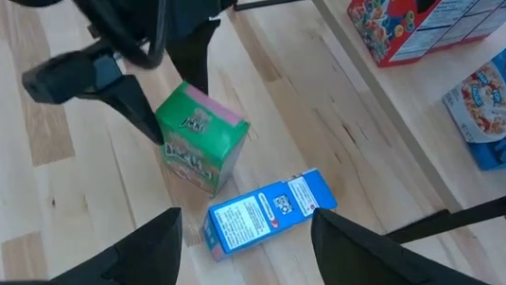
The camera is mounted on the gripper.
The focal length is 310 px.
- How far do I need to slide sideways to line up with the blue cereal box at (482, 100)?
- Looks like 0.190m right.
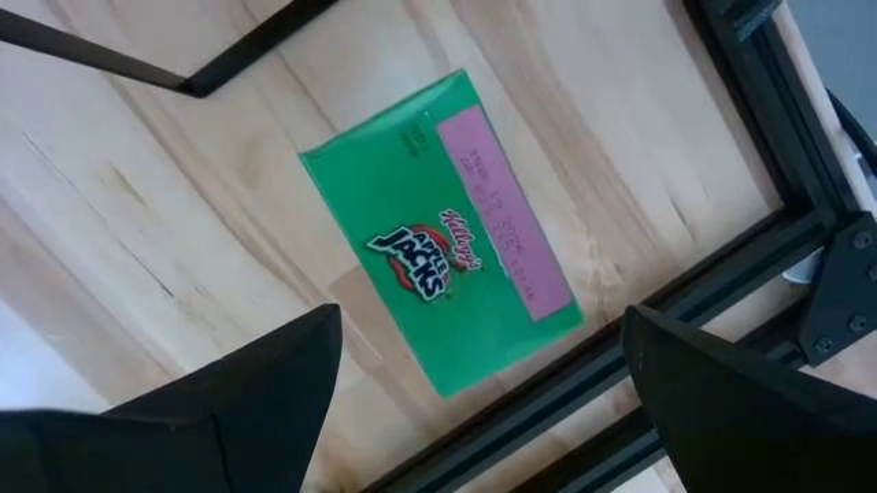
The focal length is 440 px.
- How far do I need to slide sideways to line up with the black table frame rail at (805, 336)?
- Looks like 0.183m right.
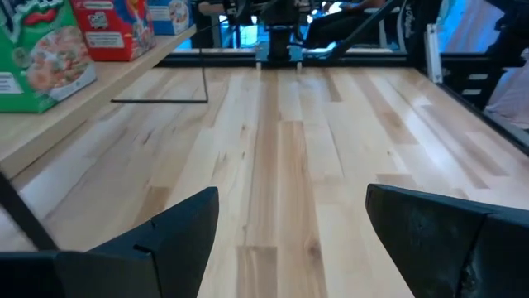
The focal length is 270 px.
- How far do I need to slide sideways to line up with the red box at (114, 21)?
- Looks like 0.163m left.
